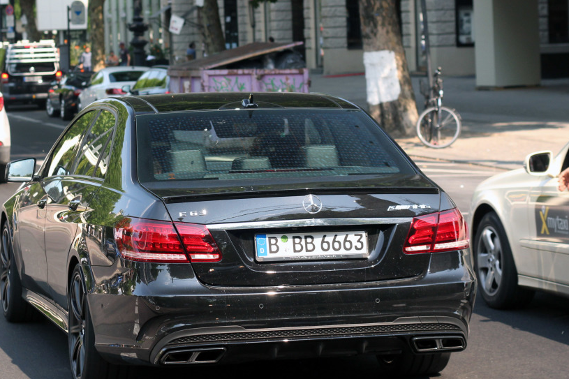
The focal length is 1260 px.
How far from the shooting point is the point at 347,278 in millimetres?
5416

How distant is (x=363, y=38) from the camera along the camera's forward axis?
21.6m

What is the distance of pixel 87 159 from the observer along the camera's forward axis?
21.2ft

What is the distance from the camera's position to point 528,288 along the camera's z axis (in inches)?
315

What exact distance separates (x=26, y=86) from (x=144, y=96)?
3166 cm

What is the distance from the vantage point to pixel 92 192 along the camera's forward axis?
6.01 meters

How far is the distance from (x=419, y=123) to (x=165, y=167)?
14624 millimetres

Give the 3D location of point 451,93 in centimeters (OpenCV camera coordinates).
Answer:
(421, -243, 3198)

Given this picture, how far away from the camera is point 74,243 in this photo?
237 inches

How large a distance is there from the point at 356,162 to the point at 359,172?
4.5 inches

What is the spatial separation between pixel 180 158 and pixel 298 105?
0.79 m

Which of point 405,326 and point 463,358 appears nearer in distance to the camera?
point 405,326

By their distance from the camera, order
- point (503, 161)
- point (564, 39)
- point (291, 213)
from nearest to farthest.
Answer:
1. point (291, 213)
2. point (503, 161)
3. point (564, 39)

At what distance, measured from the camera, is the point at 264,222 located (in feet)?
17.4

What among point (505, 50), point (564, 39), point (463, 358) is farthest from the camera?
point (564, 39)

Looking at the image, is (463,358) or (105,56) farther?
(105,56)

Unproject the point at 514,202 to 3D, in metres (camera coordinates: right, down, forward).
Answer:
(1.43, 0.08, 7.89)

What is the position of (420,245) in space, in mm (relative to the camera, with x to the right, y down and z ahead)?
(593, 243, 5531)

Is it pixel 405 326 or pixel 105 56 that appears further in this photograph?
pixel 105 56

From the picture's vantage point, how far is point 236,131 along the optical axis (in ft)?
19.4

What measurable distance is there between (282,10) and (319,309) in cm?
4773

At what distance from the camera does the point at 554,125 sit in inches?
863

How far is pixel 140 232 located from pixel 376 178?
1115mm
